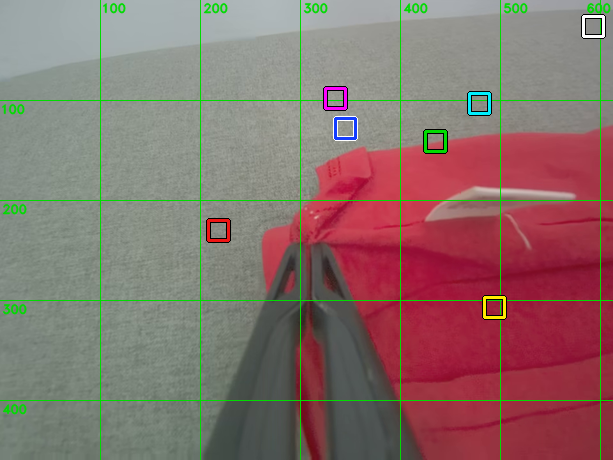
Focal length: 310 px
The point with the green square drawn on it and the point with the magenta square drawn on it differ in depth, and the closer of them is the point with the green square drawn on it.
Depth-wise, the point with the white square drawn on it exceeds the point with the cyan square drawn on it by 3 in.
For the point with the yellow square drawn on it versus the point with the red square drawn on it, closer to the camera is the point with the yellow square drawn on it.
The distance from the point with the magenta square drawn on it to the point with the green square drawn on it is 3 in.
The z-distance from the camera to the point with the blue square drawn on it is 7 in.
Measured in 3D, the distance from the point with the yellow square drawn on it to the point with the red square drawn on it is 5 in.
